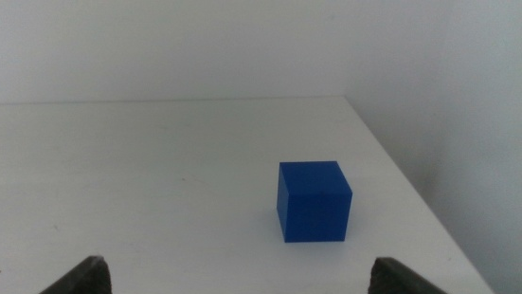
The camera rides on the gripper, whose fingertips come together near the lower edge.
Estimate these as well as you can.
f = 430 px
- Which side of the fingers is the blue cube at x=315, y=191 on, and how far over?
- 2.7in right.
